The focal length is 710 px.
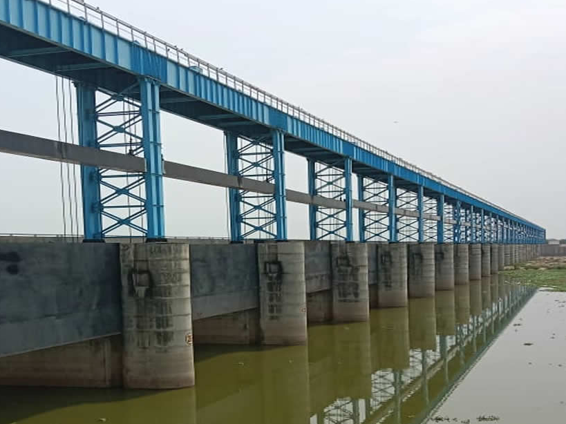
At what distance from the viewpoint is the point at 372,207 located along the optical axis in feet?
209

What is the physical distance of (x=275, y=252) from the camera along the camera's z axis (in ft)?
121

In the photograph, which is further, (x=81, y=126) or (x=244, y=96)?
(x=244, y=96)

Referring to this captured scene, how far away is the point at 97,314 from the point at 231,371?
327 inches

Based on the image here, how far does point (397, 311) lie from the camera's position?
55185 mm

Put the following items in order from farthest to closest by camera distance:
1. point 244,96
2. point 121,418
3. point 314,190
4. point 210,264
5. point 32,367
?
1. point 314,190
2. point 244,96
3. point 210,264
4. point 32,367
5. point 121,418

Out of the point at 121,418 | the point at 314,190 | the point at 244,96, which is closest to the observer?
the point at 121,418

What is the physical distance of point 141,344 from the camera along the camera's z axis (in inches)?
1017

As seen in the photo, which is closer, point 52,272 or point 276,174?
point 52,272

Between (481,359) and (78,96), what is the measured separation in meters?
22.2

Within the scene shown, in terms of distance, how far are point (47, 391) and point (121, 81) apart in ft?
44.3

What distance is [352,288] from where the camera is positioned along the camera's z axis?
157ft

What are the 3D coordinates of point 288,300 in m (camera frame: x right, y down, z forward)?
(0.28, 4.60, 37.02)

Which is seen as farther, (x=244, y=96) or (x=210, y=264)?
(x=244, y=96)

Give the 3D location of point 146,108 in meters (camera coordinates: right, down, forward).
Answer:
(-5.72, -4.34, 29.33)

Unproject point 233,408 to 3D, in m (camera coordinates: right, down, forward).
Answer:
(-1.70, 6.80, 24.50)

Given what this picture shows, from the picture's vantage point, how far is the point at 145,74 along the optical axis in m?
29.3

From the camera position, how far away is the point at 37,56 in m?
27.3

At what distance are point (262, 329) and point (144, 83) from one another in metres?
14.7

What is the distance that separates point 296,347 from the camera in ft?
121

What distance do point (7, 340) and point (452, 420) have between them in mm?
13588

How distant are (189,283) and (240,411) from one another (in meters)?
5.31

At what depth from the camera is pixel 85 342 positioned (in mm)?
26772
